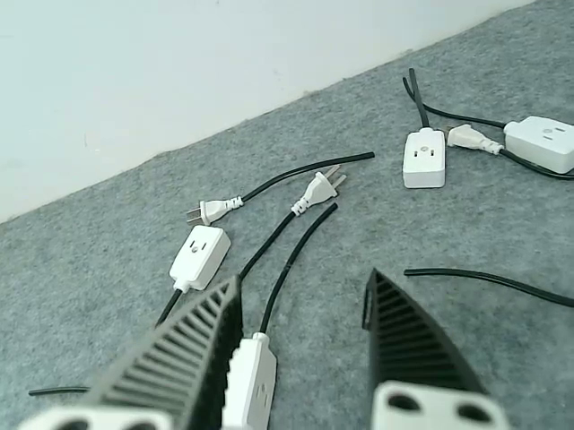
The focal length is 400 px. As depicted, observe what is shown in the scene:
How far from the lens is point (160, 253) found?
0.359m

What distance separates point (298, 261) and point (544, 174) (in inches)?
7.34

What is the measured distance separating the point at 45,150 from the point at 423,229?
40.0cm

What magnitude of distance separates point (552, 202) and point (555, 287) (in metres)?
0.067

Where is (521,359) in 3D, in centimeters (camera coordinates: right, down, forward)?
(12.4, 7.5, 21.3)

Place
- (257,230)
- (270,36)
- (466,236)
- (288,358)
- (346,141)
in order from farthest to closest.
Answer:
(270,36)
(346,141)
(257,230)
(466,236)
(288,358)

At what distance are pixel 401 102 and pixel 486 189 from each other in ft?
0.482

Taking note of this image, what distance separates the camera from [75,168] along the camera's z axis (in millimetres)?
465

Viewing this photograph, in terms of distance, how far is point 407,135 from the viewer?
0.367 m

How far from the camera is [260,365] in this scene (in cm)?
23.2

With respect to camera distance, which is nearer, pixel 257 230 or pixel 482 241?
pixel 482 241

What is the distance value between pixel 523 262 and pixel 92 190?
1.430 ft

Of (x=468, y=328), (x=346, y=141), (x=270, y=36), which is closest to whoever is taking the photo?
(x=468, y=328)

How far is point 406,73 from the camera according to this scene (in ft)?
1.441

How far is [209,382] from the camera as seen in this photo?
85 millimetres

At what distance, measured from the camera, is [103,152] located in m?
0.461

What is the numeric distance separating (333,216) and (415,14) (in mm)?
272

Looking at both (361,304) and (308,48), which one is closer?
(361,304)

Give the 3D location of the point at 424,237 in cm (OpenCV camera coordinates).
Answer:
(9.8, 1.5, 28.4)

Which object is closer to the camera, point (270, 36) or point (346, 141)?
point (346, 141)

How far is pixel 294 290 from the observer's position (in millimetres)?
287

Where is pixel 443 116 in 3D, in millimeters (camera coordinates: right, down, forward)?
(144, -90, 369)

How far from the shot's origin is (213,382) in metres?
0.088
